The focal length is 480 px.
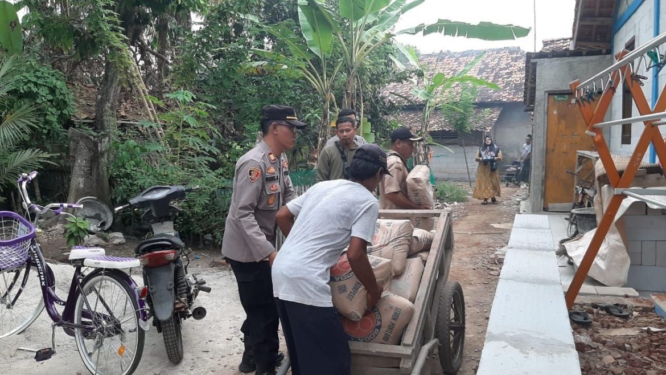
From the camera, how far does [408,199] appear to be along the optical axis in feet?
13.5

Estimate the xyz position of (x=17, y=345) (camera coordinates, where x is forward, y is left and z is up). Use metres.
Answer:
(3.85, 2.54, -1.26)

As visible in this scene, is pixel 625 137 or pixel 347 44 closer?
pixel 625 137

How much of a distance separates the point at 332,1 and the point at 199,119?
459cm

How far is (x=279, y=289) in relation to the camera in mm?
2398

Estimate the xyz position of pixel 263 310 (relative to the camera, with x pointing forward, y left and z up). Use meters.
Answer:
(3.24, 0.47, -0.83)

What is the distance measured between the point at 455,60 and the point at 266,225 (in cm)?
2331

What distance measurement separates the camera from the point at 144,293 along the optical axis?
11.1ft

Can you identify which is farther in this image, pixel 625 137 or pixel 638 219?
pixel 625 137

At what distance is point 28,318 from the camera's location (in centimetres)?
395

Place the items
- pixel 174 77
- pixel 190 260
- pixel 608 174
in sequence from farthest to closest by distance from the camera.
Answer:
pixel 174 77
pixel 190 260
pixel 608 174

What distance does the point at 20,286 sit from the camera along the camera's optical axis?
381 cm

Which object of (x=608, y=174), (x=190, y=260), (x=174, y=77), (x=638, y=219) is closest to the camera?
(x=608, y=174)

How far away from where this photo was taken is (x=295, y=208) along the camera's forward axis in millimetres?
2693

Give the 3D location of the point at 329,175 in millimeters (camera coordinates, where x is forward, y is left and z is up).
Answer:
(4730, 31, 115)

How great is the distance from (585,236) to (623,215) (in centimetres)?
74

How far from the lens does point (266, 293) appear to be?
3.23m

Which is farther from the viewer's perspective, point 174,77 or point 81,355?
point 174,77

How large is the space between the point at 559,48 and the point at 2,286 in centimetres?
1116

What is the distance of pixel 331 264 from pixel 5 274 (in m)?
3.04

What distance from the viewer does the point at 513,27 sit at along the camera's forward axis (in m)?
8.42

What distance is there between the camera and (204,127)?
8453mm

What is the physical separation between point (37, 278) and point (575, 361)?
4.38 m
